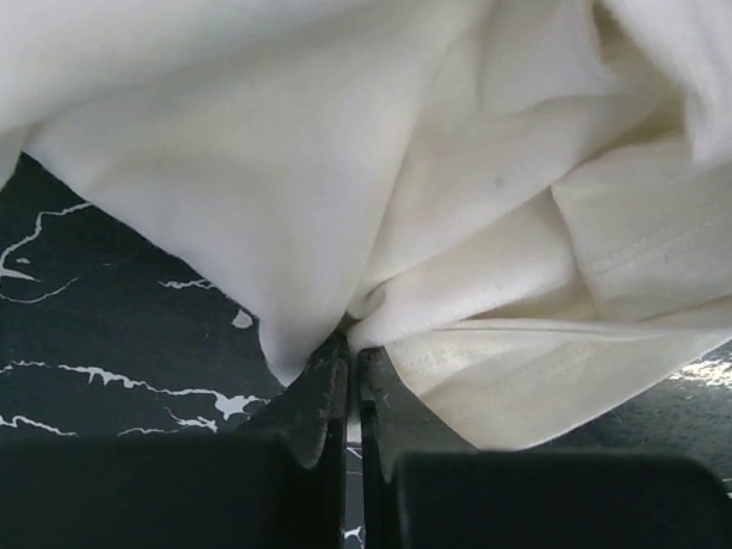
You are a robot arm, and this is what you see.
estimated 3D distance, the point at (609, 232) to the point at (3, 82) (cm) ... 14
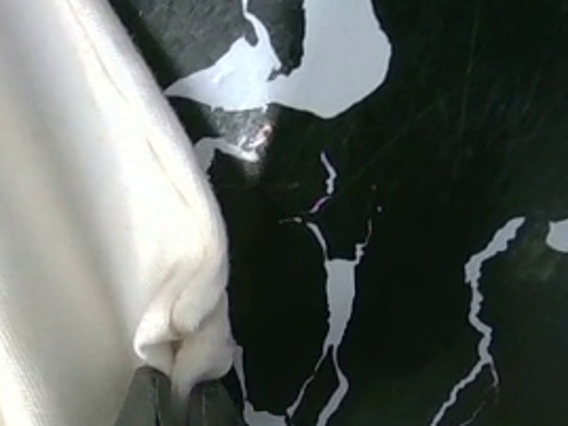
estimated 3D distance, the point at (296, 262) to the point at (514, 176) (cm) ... 4
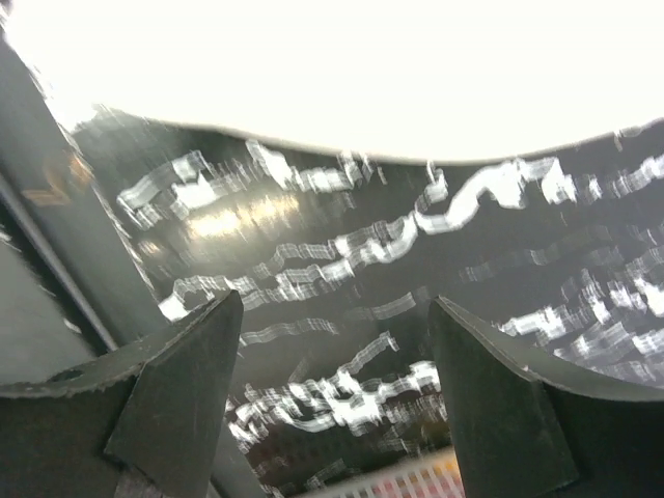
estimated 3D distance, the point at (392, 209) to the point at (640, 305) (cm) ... 23
